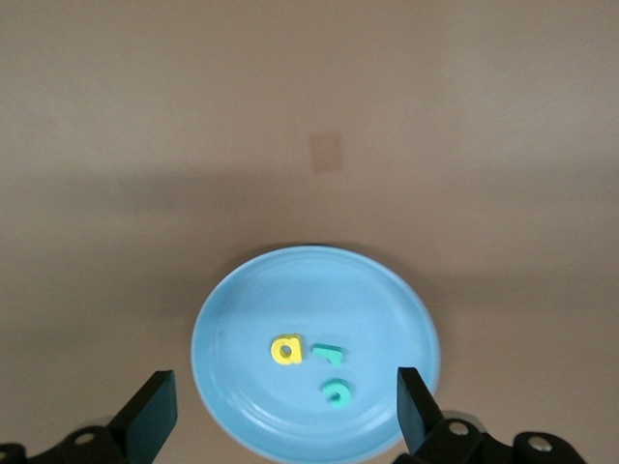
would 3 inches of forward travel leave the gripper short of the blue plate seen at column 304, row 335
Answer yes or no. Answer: Yes.
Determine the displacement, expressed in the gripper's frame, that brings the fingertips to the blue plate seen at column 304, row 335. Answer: Right 0.1 inches, down 1.4 inches, forward 5.9 inches.
